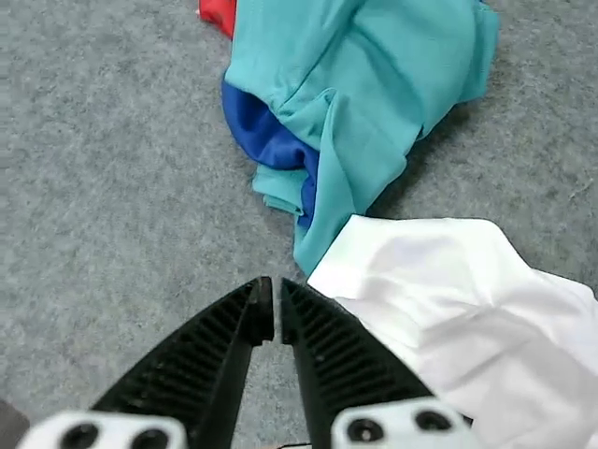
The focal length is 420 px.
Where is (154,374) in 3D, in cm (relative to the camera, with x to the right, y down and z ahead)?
(-2.8, 3.2, 9.0)

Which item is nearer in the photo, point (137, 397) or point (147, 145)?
point (137, 397)

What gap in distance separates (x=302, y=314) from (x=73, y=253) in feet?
0.847

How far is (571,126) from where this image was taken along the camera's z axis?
28.0cm

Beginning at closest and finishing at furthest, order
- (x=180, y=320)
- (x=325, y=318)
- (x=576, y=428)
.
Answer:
(x=325, y=318) → (x=576, y=428) → (x=180, y=320)

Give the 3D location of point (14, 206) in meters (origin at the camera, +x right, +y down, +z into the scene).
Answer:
(-0.211, -0.012, 0.332)

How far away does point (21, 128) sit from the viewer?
1.130 feet

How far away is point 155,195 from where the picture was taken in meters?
0.314

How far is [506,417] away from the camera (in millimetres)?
244

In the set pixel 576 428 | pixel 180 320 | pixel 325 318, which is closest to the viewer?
pixel 325 318

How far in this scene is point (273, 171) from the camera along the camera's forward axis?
0.967 feet

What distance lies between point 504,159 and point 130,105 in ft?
0.902

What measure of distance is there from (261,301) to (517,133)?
24.3 centimetres

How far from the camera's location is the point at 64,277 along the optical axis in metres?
0.313

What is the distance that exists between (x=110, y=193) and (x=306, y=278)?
160 millimetres

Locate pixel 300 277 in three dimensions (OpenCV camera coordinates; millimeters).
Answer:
(9, 38, 287)

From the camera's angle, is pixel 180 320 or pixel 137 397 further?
pixel 180 320

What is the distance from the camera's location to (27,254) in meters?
0.321

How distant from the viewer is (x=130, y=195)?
1.039 ft

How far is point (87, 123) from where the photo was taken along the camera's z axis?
335 millimetres

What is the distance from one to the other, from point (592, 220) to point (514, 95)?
0.095m

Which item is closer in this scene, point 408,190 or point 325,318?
point 325,318

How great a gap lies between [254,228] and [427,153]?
12.9cm
